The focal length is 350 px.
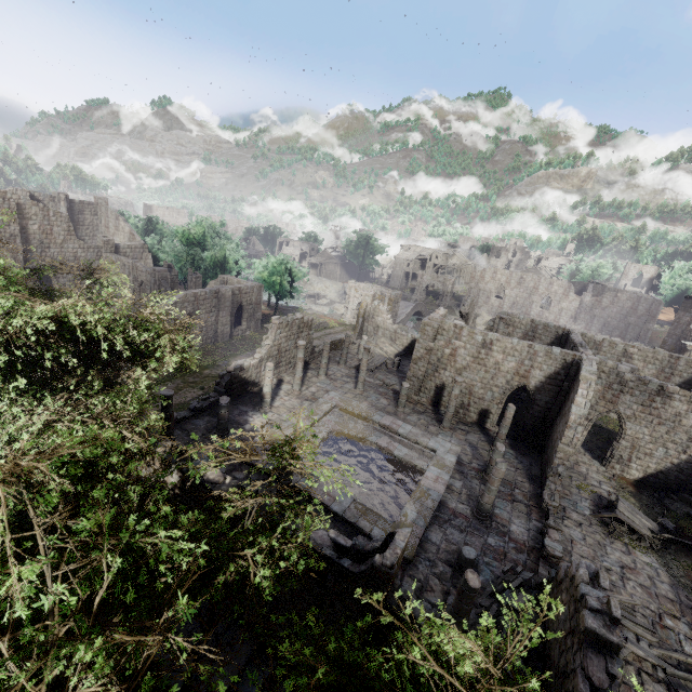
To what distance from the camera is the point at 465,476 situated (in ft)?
64.8

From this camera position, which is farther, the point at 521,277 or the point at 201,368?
the point at 521,277

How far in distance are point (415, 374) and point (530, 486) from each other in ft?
34.9

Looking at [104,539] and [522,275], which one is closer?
[104,539]

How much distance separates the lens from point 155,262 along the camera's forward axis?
5331cm

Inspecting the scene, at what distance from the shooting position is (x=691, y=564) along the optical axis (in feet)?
53.2

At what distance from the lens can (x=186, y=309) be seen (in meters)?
32.4

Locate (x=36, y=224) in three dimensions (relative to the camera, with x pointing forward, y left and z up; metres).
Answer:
(36.62, 32.79, 12.88)

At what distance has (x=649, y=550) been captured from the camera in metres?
16.8

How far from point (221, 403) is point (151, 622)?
1656 centimetres

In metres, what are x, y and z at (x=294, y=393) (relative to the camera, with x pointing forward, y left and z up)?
(25.39, 3.77, -3.45)

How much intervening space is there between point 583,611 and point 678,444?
57.5 ft

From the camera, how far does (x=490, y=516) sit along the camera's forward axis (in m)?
17.1

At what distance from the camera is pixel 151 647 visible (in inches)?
126

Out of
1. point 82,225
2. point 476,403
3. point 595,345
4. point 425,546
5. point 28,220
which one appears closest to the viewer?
point 425,546

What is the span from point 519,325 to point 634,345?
8.49m

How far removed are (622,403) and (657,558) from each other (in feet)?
27.6

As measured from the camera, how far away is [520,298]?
66.4 meters

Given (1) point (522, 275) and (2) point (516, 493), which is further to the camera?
(1) point (522, 275)

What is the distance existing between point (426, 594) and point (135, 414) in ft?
39.6

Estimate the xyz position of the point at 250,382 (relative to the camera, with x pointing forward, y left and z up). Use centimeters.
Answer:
(2459, 680, -257)

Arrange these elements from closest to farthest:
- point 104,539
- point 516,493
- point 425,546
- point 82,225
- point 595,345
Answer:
point 104,539 < point 425,546 < point 516,493 < point 595,345 < point 82,225

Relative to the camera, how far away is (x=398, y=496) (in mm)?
17719
